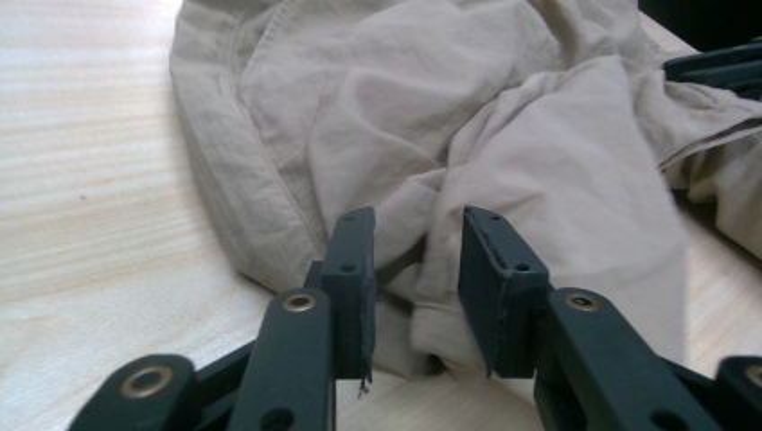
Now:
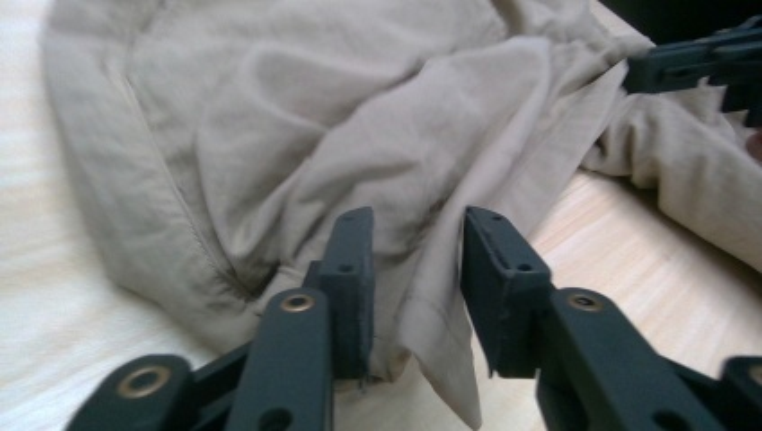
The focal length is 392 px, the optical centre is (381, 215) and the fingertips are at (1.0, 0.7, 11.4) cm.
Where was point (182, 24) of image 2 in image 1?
[276, 48]
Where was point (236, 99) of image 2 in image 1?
[341, 118]
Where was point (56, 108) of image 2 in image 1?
[186, 123]
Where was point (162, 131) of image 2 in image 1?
[273, 145]
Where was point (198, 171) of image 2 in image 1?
[312, 181]
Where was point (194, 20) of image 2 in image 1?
[285, 45]
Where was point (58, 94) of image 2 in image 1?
[189, 111]
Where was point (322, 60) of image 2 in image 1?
[402, 79]
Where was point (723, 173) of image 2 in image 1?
out of view
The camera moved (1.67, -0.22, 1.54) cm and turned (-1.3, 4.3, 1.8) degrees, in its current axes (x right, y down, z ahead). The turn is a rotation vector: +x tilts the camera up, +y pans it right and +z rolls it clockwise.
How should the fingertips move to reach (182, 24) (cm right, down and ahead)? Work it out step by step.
Same point in image 1: (276, 48)
Lens distortion: small
With the camera's turn undone = (276, 48) rotated by (1.3, -4.3, -1.8) degrees = (237, 37)
Shift in x = 237 - 182 = 55 px
Pixels from centre = 237 - 381 = -144 px
Depth = (focal length * move right - pixels from centre * move ahead) / shift = (392 * 1.67 - (-144) * 1.54) / 55 = (654.64 - (-221.76)) / 55 = 876.4 / 55 = 15.9 cm
Right of the camera: about -8.2 cm
Down from the camera: about -7.9 cm
Offset = (right, down, depth) - fingertips = (-8.2, -7.9, 15.9) - (1.0, 0.7, 11.4) = (-9.2, -8.6, 4.5) cm
Between the fingers? no
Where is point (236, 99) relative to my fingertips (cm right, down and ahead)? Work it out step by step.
Same point in image 1: (341, 118)
Lens distortion: small
With the camera's turn undone = (341, 118) rotated by (1.3, -4.3, -1.8) degrees = (307, 109)
Shift in x = 307 - 236 = 71 px
Pixels from centre = 307 - 381 = -74 px
Depth = (focal length * move right - pixels from centre * move ahead) / shift = (392 * 1.67 - (-74) * 1.54) / 71 = (654.64 - (-113.96)) / 71 = 768.6 / 71 = 10.8 cm
Right of the camera = (x - centre x) * depth / focal length = (236 - 381) * 10.8 / 392 = -4.0 cm
Down from the camera = (y - centre y) * depth / focal length = (99 - 215) * 10.8 / 392 = -3.2 cm
Offset = (right, down, depth) - fingertips = (-4.0, -3.2, 10.8) - (1.0, 0.7, 11.4) = (-5.0, -3.9, -0.6) cm
Between the fingers? no
